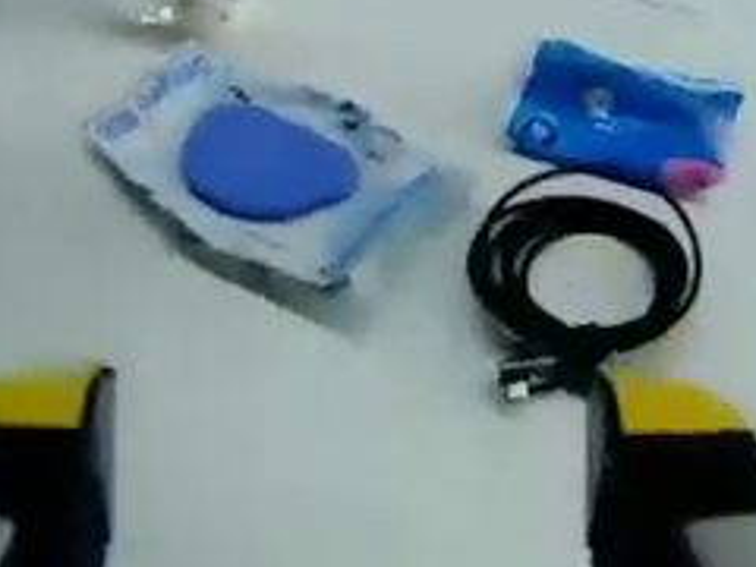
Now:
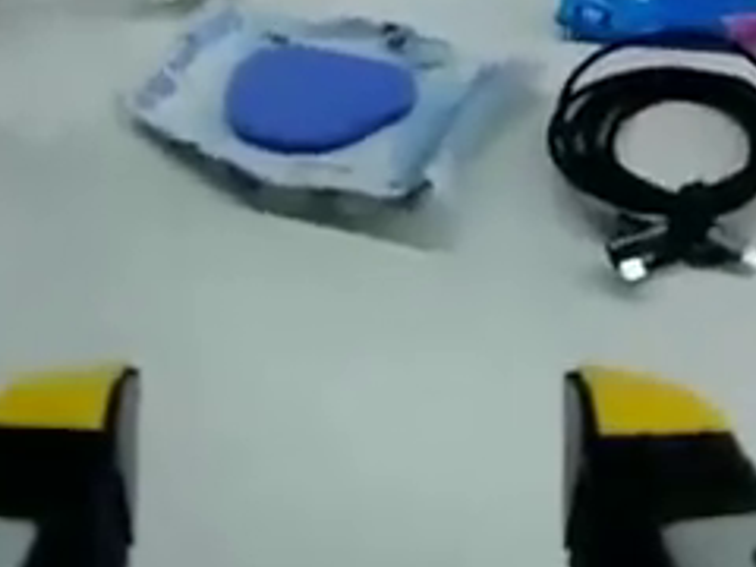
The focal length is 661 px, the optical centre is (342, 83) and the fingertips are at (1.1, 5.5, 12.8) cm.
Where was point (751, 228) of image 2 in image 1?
[636, 371]
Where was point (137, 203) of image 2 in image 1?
[83, 234]
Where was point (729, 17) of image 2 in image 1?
[667, 161]
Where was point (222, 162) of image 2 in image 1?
[169, 213]
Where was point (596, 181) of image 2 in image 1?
[503, 304]
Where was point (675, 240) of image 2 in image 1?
[562, 371]
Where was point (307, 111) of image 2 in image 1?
[255, 178]
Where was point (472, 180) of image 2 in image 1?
[395, 276]
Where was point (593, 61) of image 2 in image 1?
[528, 183]
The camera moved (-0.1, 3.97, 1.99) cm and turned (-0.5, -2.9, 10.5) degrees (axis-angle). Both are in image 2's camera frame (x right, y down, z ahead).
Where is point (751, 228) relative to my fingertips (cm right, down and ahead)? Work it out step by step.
In image 1: (636, 371)
Lens distortion: too large to triangulate
Depth by eye ≈ 21.8 cm
Right of the camera ≈ 16.0 cm
Down from the camera ≈ 5.7 cm
From the fingertips = (right, down, depth) - fingertips = (16.0, 5.7, 21.8) - (1.1, 5.5, 12.8) = (14.9, 0.2, 9.0) cm
If I closed now, would that point be between the fingertips? no
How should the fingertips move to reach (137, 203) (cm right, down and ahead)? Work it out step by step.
In image 1: (83, 234)
Lens distortion: too large to triangulate
Depth by eye ≈ 32.3 cm
Right of the camera ≈ -10.5 cm
Down from the camera ≈ 6.1 cm
From the fingertips = (right, down, depth) - fingertips = (-10.5, 6.1, 32.3) - (1.1, 5.5, 12.8) = (-11.6, 0.6, 19.5) cm
If I closed now, would that point be between the fingertips? no
